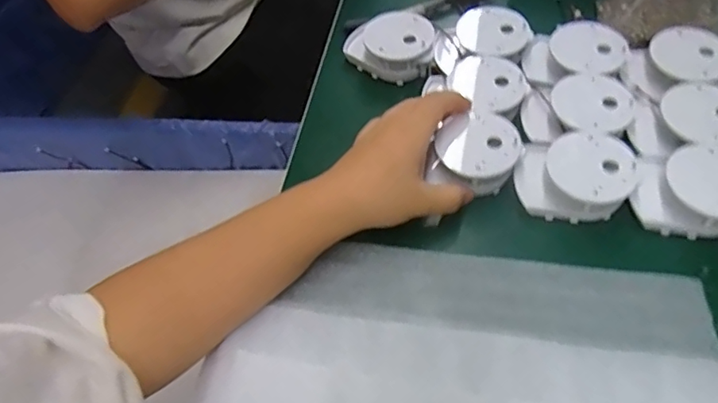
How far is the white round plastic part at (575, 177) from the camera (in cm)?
41.6
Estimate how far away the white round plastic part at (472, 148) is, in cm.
43.0
